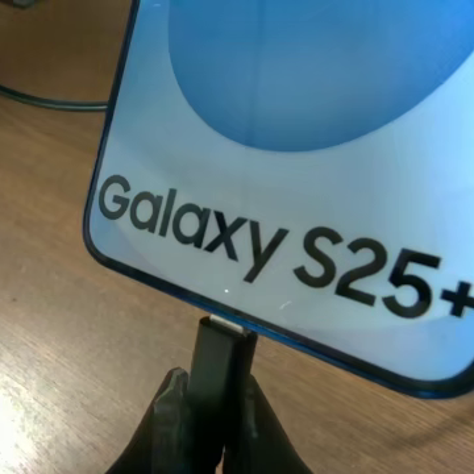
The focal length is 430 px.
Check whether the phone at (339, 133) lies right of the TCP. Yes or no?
Yes.
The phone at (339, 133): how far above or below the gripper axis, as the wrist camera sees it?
Up by 5.9 centimeters.
